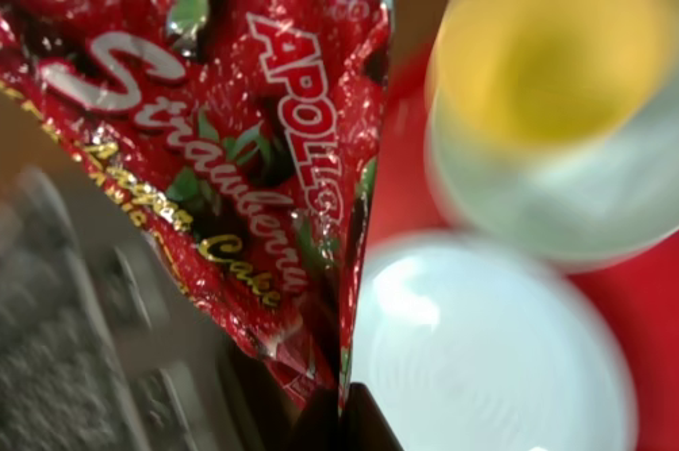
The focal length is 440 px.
**Question:** Does a rightward nudge carry the yellow cup at (551,66) away from the centre or toward the centre of the image?
A: away from the centre
B: toward the centre
**Answer:** A: away from the centre

**Question:** If each half of the frame held a separate inventory, which half's inventory, left or right, would contain the yellow cup at (551,66)?
A: right
B: left
**Answer:** A: right

